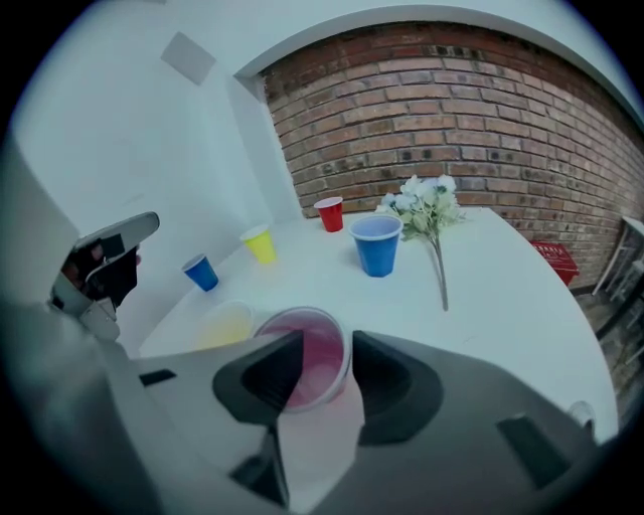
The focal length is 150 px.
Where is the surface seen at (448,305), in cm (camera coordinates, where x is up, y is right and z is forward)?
(-6.0, 14.3, 15.2)

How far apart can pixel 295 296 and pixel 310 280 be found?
0.130 feet

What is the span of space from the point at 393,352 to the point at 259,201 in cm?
63.7

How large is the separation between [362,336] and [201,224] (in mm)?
618

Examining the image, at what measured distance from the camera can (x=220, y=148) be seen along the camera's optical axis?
0.45 m

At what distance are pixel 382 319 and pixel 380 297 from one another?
34mm

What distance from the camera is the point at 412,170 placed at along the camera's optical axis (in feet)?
1.62

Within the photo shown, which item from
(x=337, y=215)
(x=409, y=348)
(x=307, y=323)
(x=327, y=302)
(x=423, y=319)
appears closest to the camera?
(x=409, y=348)

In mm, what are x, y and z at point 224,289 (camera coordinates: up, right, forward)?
(-74, -236, 297)

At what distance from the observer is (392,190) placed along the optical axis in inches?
22.16

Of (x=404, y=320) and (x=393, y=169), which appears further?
(x=393, y=169)

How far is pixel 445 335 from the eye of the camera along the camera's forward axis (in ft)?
0.41

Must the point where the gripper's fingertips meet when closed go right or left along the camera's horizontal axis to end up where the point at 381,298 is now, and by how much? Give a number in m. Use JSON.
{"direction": "right", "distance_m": 0.076}

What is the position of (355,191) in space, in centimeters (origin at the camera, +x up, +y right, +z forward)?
(27.7, 11.0, 61.4)

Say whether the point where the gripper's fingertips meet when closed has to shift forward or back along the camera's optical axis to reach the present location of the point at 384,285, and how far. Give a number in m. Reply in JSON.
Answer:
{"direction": "forward", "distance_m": 0.100}

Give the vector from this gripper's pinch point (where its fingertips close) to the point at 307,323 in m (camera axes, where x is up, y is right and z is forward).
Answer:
(-0.004, -0.012, 0.014)

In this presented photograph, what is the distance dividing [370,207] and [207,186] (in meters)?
0.67

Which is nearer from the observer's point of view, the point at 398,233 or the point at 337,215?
the point at 398,233

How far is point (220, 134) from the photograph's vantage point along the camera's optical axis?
1.359 feet

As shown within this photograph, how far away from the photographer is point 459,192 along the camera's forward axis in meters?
0.47

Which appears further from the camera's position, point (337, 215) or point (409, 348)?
point (337, 215)

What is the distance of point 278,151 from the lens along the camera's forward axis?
23.00 inches

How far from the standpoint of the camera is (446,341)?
0.12 metres

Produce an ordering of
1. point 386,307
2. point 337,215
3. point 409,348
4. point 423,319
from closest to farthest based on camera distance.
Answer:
point 409,348 < point 423,319 < point 386,307 < point 337,215

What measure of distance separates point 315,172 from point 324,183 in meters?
0.06

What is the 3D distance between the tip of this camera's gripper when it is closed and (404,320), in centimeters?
10.6

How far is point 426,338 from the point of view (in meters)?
0.13
